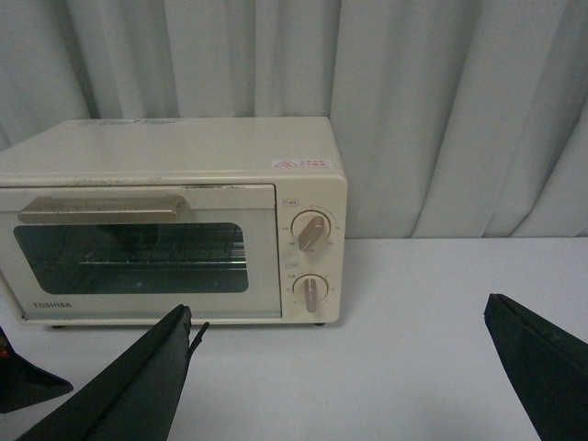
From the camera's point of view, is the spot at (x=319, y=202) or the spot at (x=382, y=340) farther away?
Comparing the spot at (x=382, y=340) with the spot at (x=319, y=202), the object at greater depth is the spot at (x=382, y=340).
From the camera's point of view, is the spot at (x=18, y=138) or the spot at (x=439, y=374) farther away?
Comparing the spot at (x=439, y=374) with the spot at (x=18, y=138), the object at greater depth is the spot at (x=18, y=138).
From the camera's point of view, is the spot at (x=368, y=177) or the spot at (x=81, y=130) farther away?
Comparing the spot at (x=81, y=130) with the spot at (x=368, y=177), the object at greater depth is the spot at (x=368, y=177).
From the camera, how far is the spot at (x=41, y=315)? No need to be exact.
In camera coordinates, the spot at (x=41, y=315) has a depth of 16 inches.
